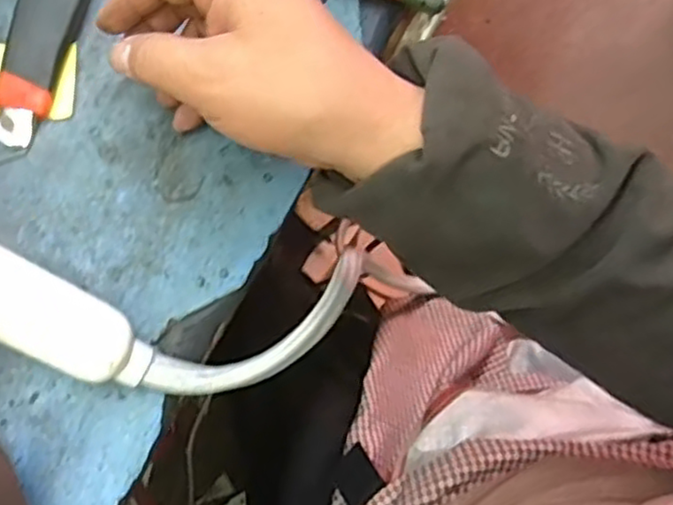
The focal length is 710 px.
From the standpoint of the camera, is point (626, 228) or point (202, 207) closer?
point (626, 228)

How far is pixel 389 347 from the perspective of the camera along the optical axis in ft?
2.21

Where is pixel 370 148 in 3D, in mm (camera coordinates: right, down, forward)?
(12, -44, 301)

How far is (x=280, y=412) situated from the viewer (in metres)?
0.59

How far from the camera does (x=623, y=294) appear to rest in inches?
13.35

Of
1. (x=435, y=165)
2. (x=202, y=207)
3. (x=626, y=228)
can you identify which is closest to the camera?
(x=435, y=165)

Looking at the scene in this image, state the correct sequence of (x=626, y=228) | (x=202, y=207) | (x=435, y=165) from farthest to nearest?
(x=202, y=207), (x=626, y=228), (x=435, y=165)

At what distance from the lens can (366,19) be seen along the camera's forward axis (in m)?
0.41

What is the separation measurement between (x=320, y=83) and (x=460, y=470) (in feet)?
0.91

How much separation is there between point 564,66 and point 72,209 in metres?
1.28

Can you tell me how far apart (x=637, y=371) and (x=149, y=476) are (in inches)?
33.71

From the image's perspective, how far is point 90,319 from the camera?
0.993 ft

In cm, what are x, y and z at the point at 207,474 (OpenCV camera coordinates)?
(-19.8, 32.4, 106.8)

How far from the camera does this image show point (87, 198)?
0.34 meters

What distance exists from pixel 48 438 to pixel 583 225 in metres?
0.25

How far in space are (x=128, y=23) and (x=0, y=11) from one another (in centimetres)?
9.9

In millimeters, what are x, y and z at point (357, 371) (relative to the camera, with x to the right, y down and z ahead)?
(12, 99, 633)

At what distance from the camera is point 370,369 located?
25.28 inches

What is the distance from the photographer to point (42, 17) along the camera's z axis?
1.143ft

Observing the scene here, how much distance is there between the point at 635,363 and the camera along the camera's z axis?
14.36 inches

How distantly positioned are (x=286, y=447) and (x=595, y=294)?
320mm

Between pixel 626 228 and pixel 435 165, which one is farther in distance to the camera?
pixel 626 228
